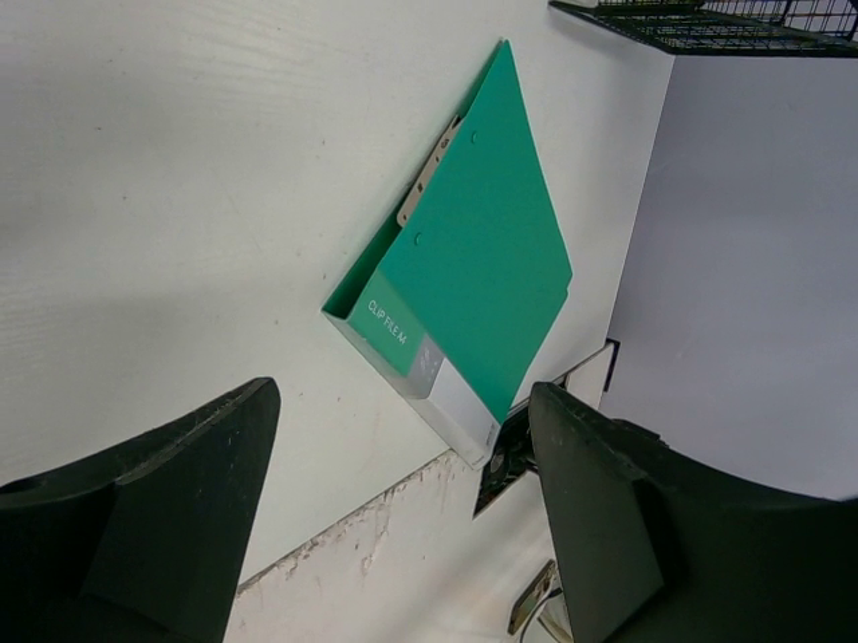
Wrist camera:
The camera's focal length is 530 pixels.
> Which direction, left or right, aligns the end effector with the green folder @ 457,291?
Relative to the gripper, the green folder @ 457,291 is on the right.
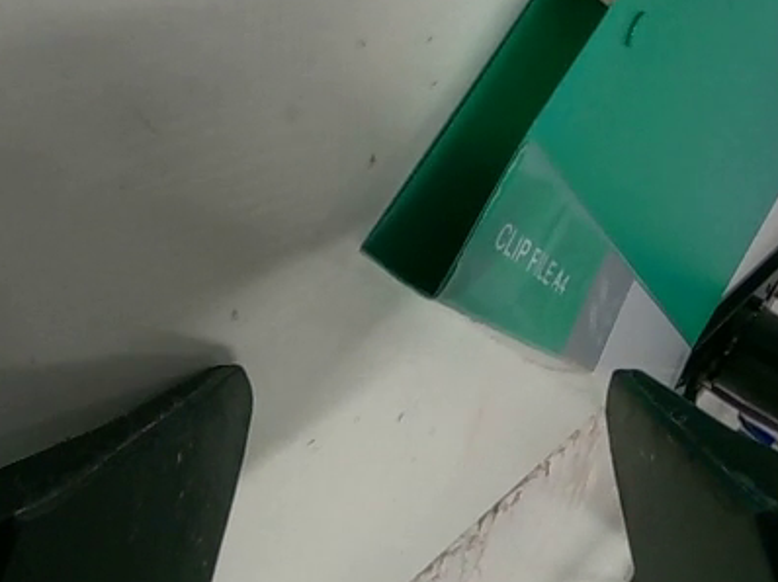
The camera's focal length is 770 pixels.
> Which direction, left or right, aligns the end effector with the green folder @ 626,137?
Relative to the gripper, the green folder @ 626,137 is on the right.
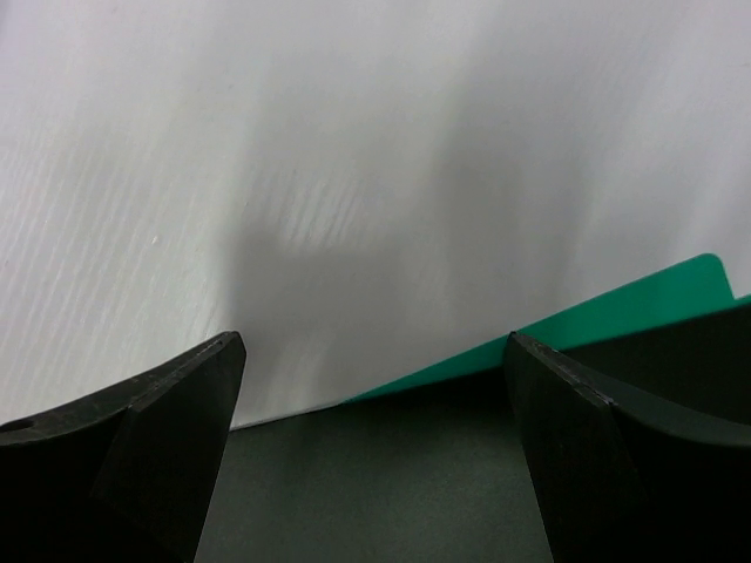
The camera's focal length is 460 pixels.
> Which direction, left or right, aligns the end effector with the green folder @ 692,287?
Relative to the gripper, the green folder @ 692,287 is on the right.
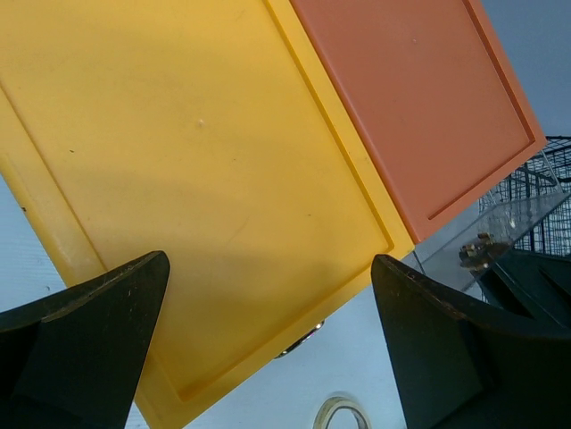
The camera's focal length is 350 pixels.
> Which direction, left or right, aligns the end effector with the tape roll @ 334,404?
Relative to the gripper, the tape roll @ 334,404 is on the right.
